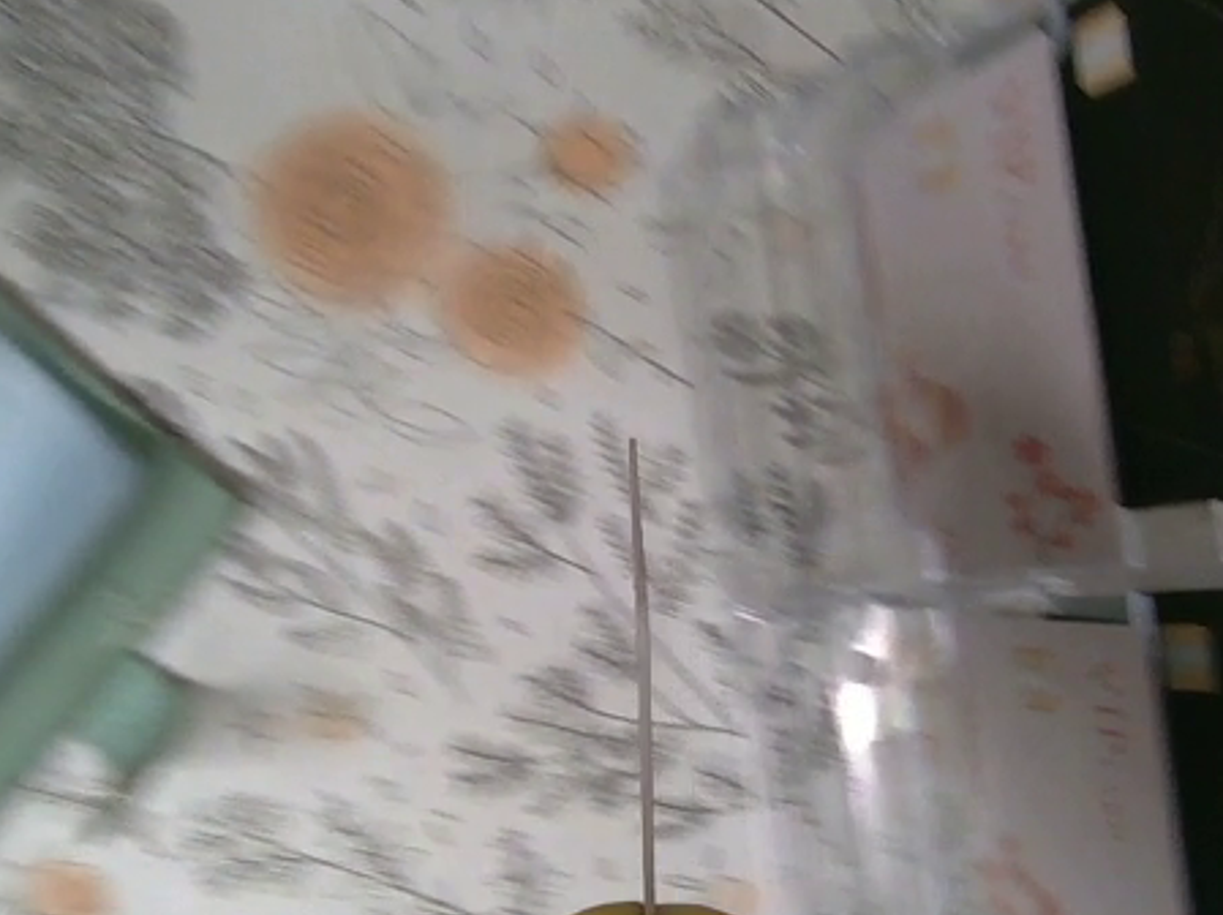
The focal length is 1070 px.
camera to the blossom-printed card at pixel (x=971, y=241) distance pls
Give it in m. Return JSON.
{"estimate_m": 0.182}
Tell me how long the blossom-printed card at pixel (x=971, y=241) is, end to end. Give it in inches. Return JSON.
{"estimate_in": 3.3}
